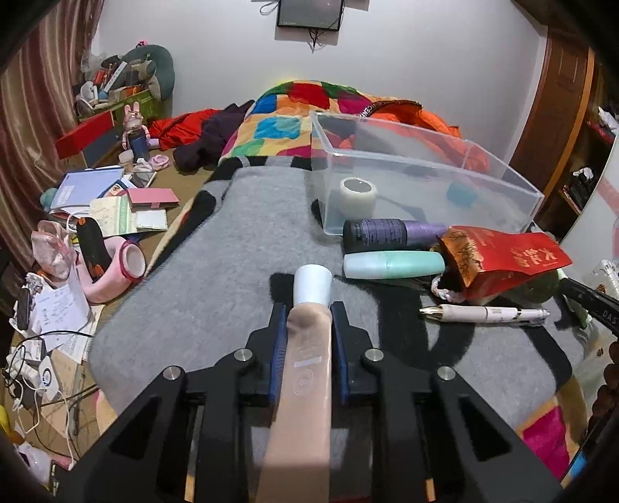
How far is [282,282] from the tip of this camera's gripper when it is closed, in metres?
0.030

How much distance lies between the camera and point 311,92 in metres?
0.715

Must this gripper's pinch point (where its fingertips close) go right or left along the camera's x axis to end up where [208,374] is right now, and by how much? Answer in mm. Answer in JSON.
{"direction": "left", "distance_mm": 33}

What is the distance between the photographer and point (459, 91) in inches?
52.10

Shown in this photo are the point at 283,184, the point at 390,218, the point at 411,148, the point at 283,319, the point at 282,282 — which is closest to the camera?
the point at 283,319

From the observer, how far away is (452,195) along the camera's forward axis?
0.562 ft

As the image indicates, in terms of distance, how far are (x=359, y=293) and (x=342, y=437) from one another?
89 millimetres

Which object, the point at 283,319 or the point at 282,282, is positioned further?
the point at 282,282

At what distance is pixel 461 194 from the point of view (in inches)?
6.68

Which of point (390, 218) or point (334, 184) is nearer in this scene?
point (334, 184)

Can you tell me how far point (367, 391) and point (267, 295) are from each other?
92mm

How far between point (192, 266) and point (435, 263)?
0.172m

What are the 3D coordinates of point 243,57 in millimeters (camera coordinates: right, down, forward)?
(-460, -1326, 1189)

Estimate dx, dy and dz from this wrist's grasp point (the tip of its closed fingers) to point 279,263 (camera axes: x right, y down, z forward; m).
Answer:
(-0.020, -0.025, 0.033)

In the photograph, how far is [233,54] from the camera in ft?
3.804

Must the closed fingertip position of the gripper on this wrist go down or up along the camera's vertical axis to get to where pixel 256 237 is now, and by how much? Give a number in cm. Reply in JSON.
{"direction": "up", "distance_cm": 4.4}

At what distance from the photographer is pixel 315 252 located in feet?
0.575

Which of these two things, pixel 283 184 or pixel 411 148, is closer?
pixel 283 184

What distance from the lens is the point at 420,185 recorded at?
16.4 centimetres

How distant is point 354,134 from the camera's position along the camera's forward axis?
0.277 metres

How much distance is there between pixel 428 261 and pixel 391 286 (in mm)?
31

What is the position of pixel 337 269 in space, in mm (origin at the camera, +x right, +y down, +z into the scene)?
(19, 14, 163)

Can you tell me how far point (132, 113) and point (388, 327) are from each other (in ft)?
3.879

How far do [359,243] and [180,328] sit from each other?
0.413 feet

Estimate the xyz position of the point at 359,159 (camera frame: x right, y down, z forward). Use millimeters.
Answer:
(34, -60, 149)

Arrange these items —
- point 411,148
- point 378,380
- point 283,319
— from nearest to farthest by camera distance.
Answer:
1. point 378,380
2. point 283,319
3. point 411,148

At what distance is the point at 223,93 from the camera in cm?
137.9
